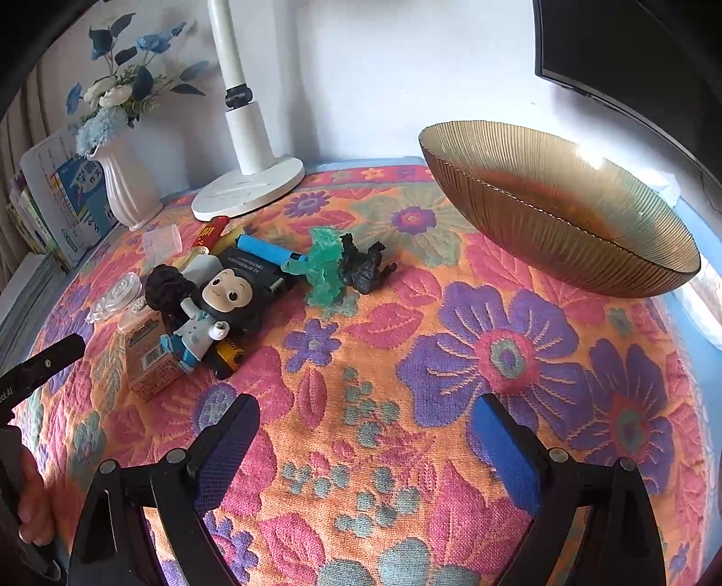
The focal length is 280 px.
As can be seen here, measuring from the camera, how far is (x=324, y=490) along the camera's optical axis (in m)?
0.10

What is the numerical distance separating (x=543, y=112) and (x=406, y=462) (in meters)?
0.46

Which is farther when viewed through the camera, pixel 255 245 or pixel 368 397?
pixel 255 245

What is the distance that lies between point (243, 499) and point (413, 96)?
449 mm

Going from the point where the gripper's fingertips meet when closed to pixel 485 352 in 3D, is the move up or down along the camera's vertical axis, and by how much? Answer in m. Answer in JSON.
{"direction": "up", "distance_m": 0.019}

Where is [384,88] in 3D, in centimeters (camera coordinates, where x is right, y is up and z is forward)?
(2.8, 31.5, 28.2)

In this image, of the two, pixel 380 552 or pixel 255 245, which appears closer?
pixel 380 552

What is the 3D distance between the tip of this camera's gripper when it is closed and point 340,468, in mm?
37

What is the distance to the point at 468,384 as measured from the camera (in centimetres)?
12.9

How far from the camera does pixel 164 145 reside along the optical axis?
1.125 feet

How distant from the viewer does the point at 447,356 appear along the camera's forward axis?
0.14 m

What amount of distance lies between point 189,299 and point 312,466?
120 mm

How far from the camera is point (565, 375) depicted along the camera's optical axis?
0.12m

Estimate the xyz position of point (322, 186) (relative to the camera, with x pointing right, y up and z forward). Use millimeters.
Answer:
(-47, 151, 290)

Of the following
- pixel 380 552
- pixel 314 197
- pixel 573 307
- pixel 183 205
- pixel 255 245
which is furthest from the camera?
pixel 183 205

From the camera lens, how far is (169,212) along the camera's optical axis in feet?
1.05

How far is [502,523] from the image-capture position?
8.3 centimetres

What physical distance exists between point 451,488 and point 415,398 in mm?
47

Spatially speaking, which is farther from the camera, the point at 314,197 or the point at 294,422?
the point at 314,197

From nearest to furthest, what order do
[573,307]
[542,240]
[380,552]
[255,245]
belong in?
[380,552], [542,240], [573,307], [255,245]

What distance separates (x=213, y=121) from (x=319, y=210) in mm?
306

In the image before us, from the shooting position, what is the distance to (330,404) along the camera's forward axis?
13.1 cm

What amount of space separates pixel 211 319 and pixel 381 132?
1.159ft

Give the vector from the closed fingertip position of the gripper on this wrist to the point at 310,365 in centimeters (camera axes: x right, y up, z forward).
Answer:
(-2.9, 1.2, 1.6)

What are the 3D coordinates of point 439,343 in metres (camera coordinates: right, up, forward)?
(0.041, -0.013, 0.146)

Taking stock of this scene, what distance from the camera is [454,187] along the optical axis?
14.7cm

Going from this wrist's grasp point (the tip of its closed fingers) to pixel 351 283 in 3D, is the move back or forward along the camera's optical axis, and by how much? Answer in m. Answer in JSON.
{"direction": "forward", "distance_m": 0.041}
